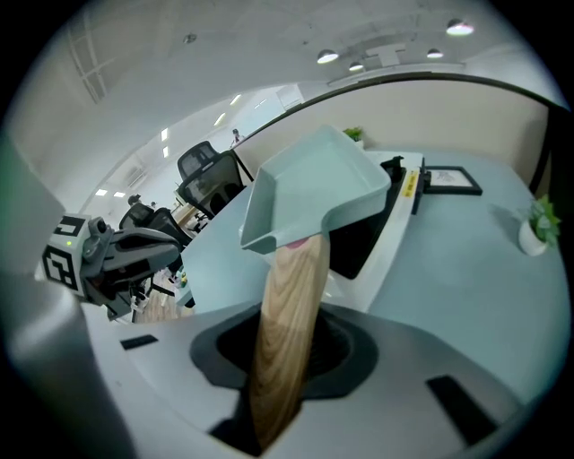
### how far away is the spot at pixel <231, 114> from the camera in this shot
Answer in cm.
Roughly 479 cm.

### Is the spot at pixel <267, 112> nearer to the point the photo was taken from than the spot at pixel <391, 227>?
No.

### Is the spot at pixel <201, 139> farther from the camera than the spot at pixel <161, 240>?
Yes.

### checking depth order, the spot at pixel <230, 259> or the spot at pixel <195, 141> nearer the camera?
The spot at pixel <230, 259>.

